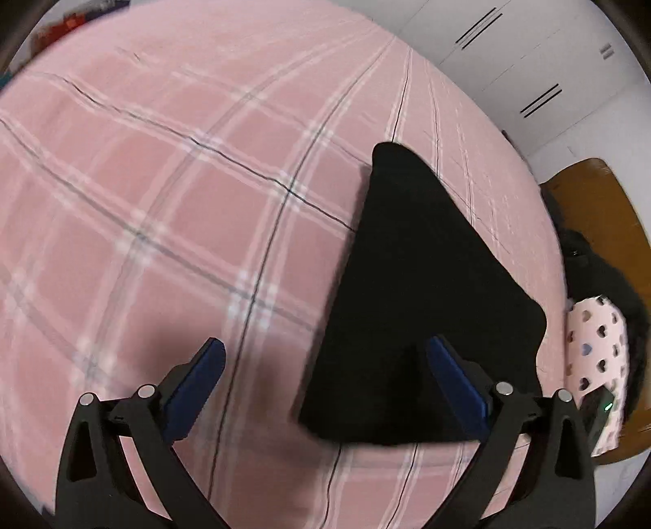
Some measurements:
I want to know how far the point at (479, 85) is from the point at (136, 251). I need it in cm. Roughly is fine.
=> 219 centimeters
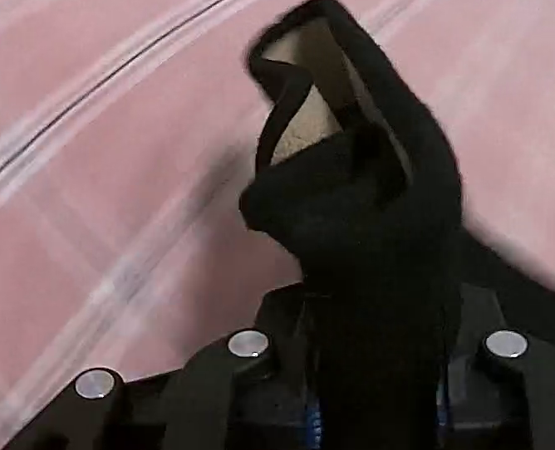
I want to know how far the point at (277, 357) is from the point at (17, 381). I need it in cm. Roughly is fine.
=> 17 centimeters
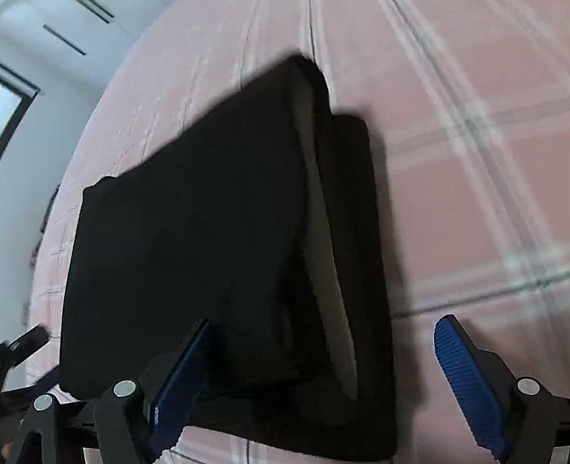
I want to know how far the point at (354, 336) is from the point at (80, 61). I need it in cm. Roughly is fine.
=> 290 centimeters
